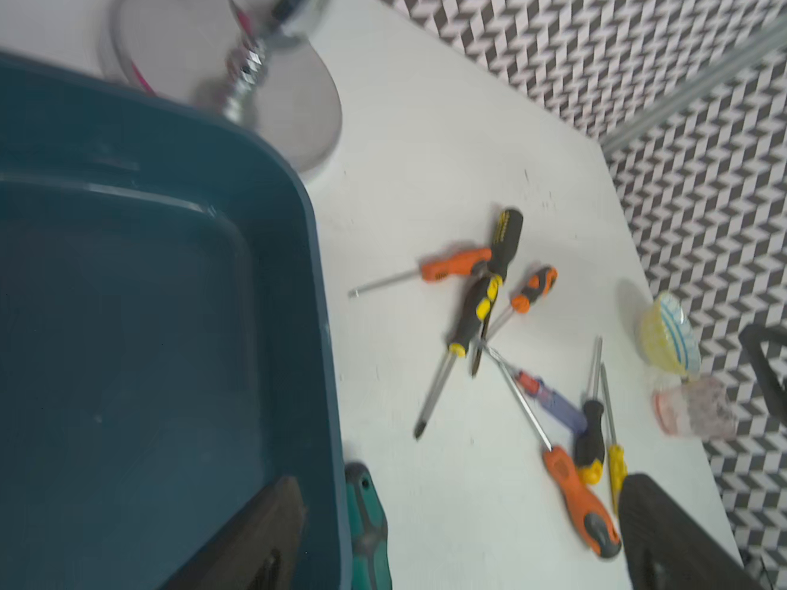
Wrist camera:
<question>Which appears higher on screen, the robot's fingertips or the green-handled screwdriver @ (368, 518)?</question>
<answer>the robot's fingertips</answer>
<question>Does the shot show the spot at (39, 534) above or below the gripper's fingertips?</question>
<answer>below</answer>
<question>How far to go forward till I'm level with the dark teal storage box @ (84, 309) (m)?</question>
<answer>0.098 m</answer>
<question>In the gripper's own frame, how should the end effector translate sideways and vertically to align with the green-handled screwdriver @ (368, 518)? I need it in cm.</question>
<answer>left: 3.8 cm, down: 13.1 cm</answer>
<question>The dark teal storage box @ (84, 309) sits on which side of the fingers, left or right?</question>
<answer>left</answer>
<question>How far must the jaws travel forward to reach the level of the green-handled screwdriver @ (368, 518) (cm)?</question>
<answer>7.2 cm</answer>
